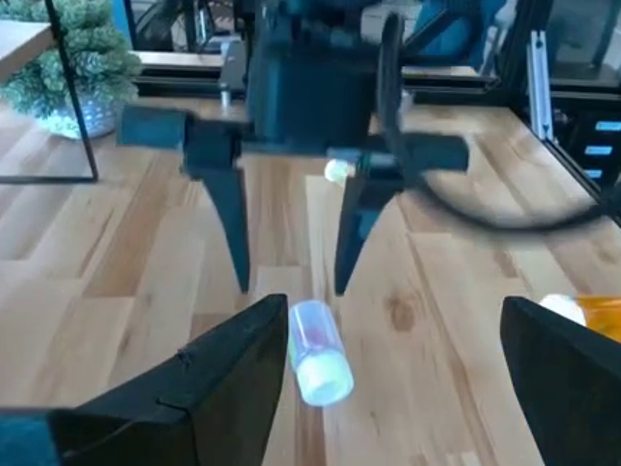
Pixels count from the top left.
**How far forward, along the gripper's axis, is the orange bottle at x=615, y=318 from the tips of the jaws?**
18.9 cm.

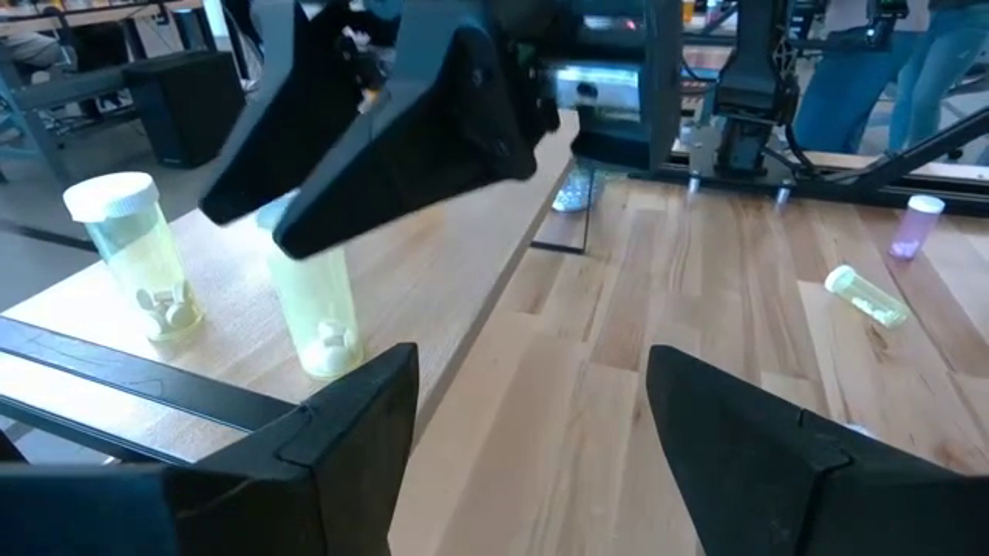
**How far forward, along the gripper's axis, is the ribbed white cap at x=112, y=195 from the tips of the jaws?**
7.4 cm.

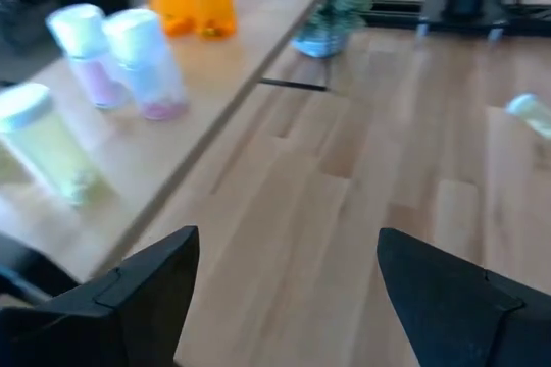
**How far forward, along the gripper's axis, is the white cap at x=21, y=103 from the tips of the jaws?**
4.6 cm.

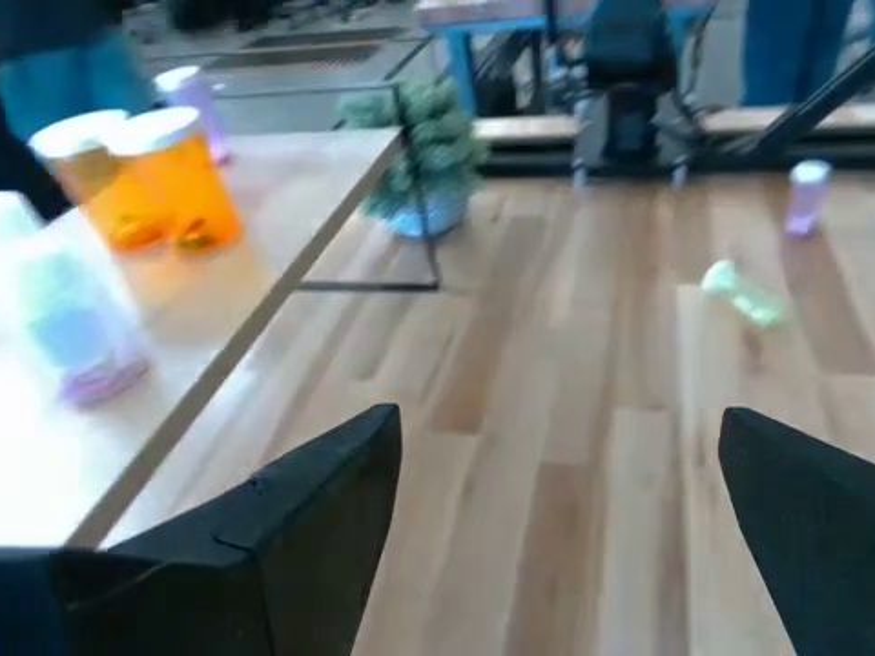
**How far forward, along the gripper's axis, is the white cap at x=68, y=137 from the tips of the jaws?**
22.0 cm.

